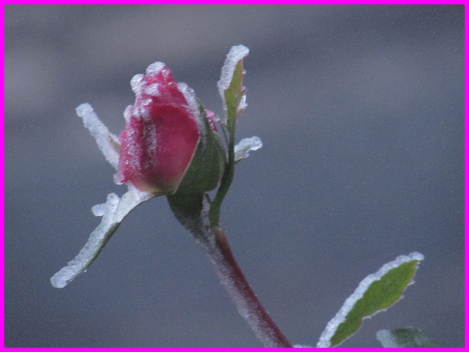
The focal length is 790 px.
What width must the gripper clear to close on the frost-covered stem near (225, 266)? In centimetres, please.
0.5 centimetres or so.
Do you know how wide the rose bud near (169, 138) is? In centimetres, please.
I'd say 2.0 centimetres.
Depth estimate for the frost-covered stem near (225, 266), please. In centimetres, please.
About 16.6 centimetres from the camera.
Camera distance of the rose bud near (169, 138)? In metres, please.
The depth is 0.161 metres.
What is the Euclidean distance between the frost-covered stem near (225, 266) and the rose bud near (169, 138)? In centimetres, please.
It's about 2.9 centimetres.
